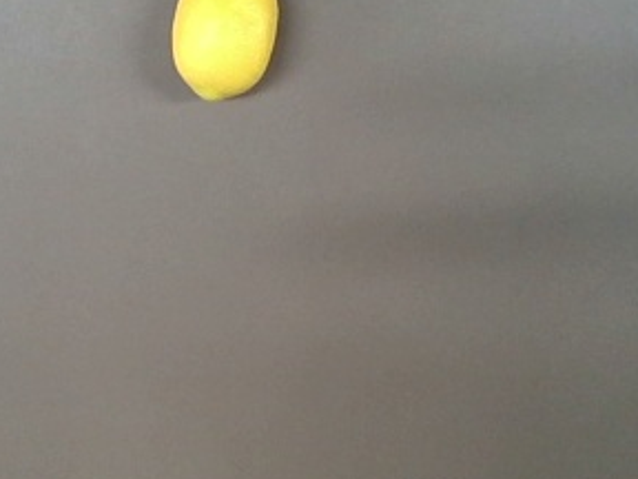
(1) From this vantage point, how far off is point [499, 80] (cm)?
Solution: about 57.7 cm
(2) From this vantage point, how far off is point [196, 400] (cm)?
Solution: about 61.1 cm
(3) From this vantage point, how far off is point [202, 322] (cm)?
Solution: about 59.7 cm
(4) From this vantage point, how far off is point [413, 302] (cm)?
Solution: about 61.0 cm
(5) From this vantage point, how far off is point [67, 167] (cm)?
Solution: about 56.0 cm
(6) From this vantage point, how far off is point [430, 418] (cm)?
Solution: about 63.3 cm
